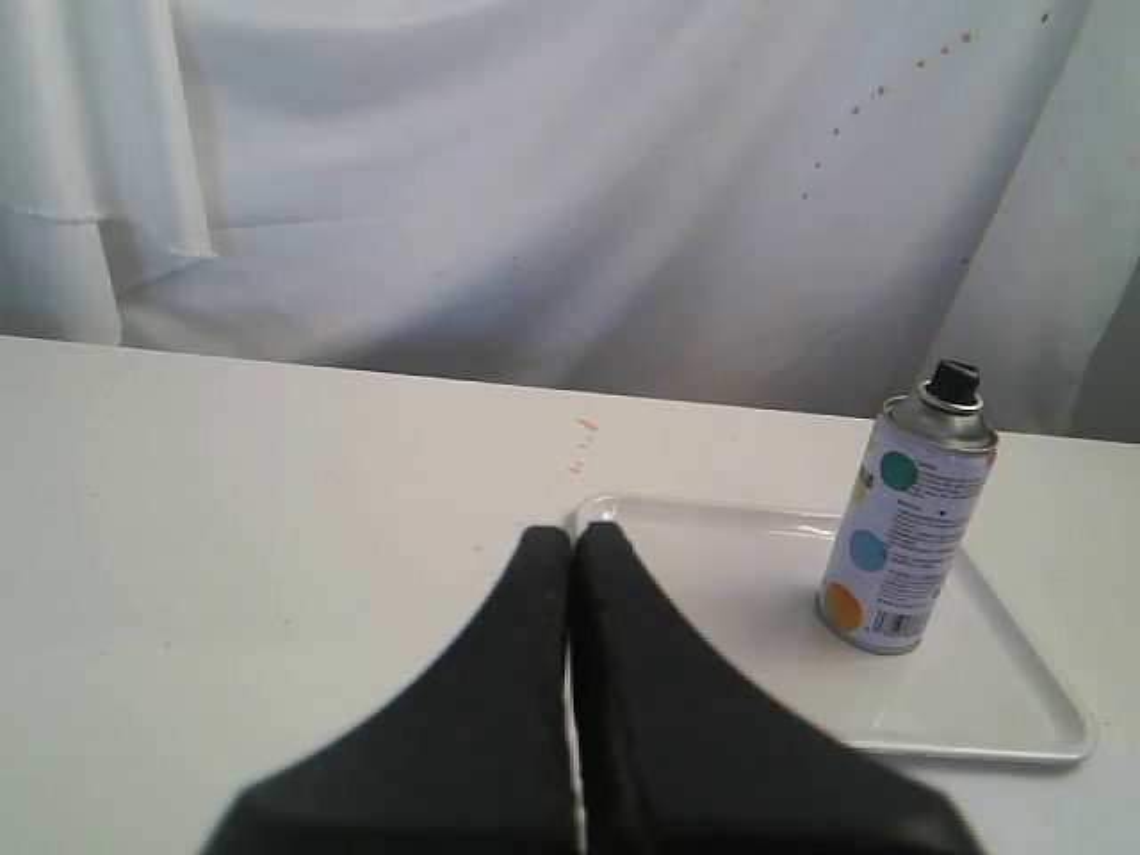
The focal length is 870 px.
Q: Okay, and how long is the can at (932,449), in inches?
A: 6.7
